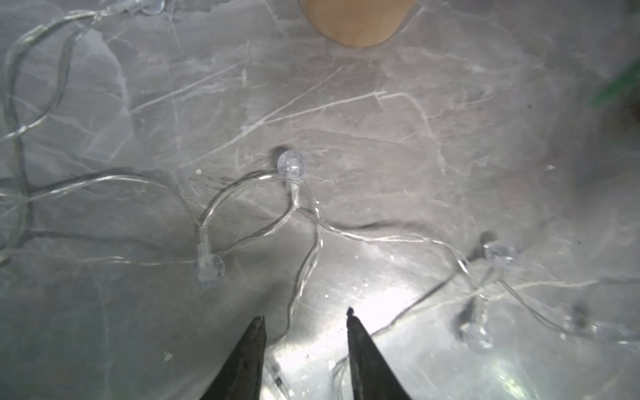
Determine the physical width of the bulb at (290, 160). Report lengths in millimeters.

17 millimeters.

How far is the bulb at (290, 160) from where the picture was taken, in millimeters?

136 millimeters.

